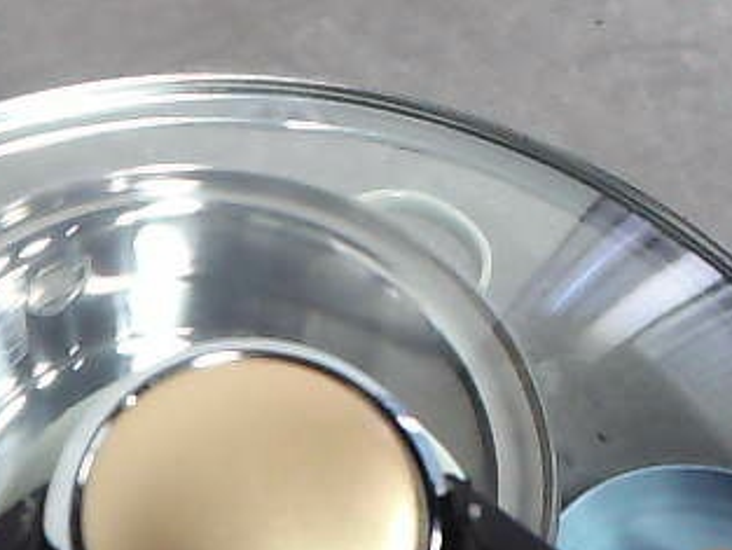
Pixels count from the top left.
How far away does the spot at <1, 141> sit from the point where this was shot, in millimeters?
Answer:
Approximately 199 mm
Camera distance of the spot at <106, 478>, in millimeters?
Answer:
Approximately 109 mm
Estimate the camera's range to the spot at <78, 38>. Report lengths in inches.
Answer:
Approximately 26.7 in
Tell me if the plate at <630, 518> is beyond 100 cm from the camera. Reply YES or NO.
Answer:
NO
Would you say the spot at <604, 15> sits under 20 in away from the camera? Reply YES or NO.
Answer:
NO
